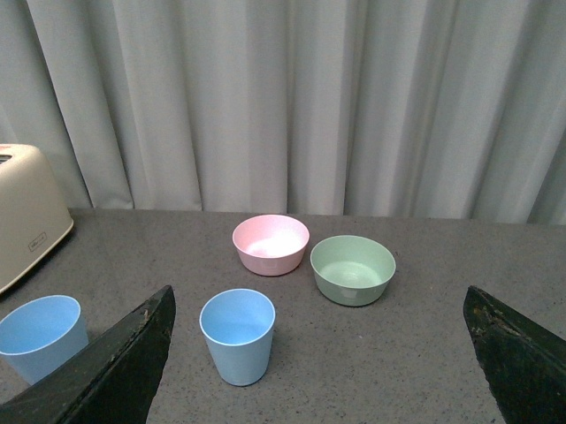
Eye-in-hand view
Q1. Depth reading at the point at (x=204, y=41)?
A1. The point at (x=204, y=41) sits 21.5 inches from the camera.

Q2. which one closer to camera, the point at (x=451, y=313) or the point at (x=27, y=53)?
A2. The nearer to the camera, of the point at (x=451, y=313) and the point at (x=27, y=53), is the point at (x=451, y=313).

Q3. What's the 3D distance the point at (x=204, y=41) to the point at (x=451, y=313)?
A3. The 3D distance between the point at (x=204, y=41) and the point at (x=451, y=313) comes to 21.1 inches.

